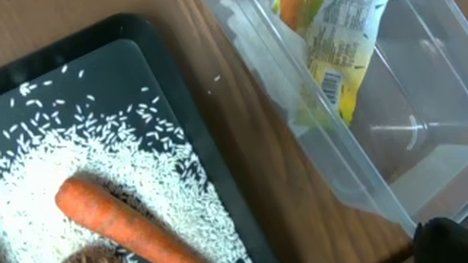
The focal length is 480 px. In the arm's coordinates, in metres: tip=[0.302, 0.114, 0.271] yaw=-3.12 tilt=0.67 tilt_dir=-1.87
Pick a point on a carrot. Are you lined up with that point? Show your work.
Carrot: at (88, 203)
Going straight down, the gripper lands at: (101, 182)
Offset right in the image: about -0.010 m
Offset up in the image: about -0.014 m
Image right, in the arm's axes = (cos(yaw), sin(yaw)) = (cos(-3.12), sin(-3.12)) = (-1.000, -0.022)
Image up, in the arm's axes = (-sin(yaw), cos(yaw)) = (0.022, -1.000)
Move = offset right * image right + offset up * image up = -0.010 * (-1.000, -0.022) + (-0.014) * (0.022, -1.000) = (0.010, 0.014) m
New position = tip + move = (0.302, 0.114) + (0.010, 0.014) = (0.312, 0.128) m
Length of the move = sqrt(0.010^2 + 0.014^2) = 0.017 m
Lined up (within 0.02 m)? 0.017 < 0.02, so yes
